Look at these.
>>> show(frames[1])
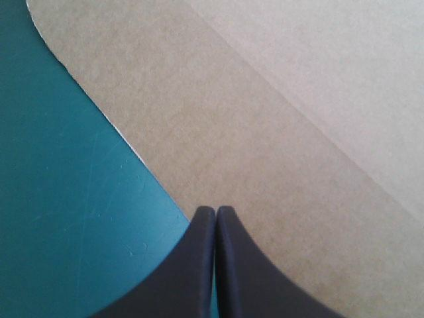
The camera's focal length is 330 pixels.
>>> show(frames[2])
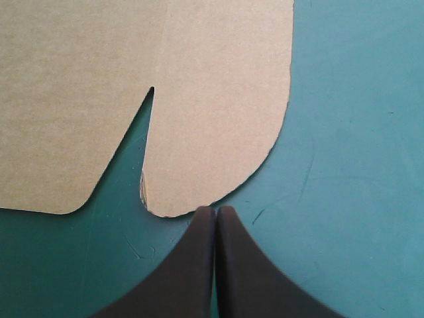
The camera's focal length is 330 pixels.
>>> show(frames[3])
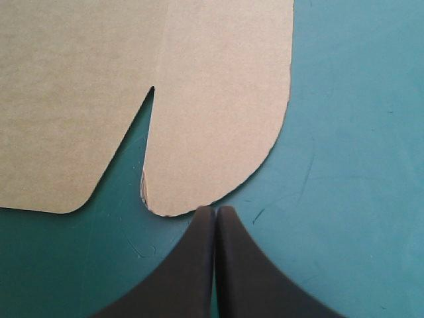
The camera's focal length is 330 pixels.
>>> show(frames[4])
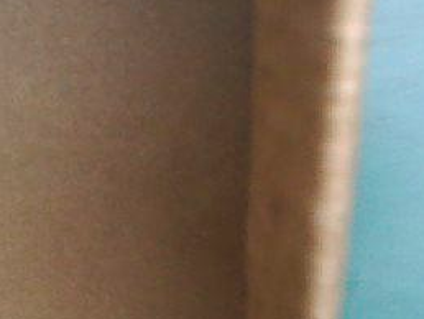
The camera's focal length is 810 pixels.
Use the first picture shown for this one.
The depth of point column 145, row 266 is 20.1 cm.
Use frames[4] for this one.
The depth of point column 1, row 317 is 18.5 cm.
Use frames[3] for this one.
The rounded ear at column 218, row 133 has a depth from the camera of 22.2 cm.
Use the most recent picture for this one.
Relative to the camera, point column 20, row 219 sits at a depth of 17.8 cm.
